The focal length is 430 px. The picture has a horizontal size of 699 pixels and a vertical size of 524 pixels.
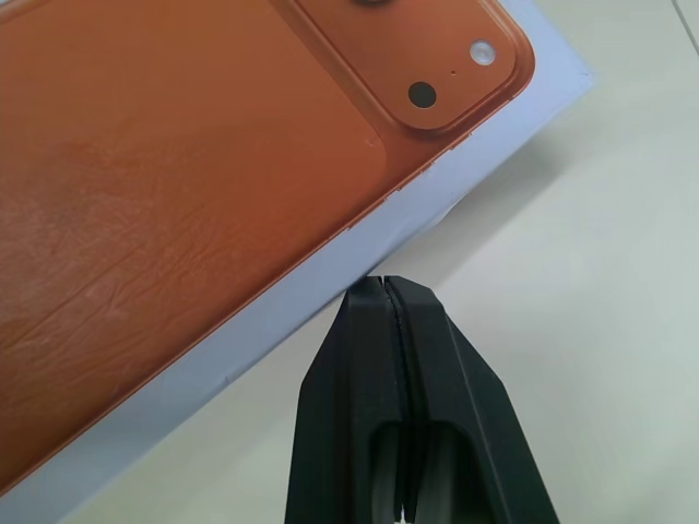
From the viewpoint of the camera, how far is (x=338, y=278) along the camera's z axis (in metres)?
0.09

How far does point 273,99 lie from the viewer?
10.1cm

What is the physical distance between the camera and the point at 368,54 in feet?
0.34

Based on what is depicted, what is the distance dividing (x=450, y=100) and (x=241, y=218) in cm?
5.6

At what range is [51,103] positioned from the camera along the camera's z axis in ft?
0.31

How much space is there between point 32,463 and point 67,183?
0.06m

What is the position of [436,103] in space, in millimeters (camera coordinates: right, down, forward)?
(22, -37, 101)

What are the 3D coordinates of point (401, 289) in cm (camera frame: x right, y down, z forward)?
(1.2, 0.6, 8.7)

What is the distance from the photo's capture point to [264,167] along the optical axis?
98mm

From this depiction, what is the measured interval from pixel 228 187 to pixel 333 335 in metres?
0.04

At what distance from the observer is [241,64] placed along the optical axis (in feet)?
0.33

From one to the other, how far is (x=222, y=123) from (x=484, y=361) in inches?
2.96

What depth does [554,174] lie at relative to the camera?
0.475 ft

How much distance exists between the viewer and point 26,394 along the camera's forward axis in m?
0.08

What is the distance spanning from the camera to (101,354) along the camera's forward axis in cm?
8.6

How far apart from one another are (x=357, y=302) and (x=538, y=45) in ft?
0.26

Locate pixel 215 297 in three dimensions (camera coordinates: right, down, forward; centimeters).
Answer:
(-2.7, 0.8, 9.2)

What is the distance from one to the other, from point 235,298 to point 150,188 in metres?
0.03
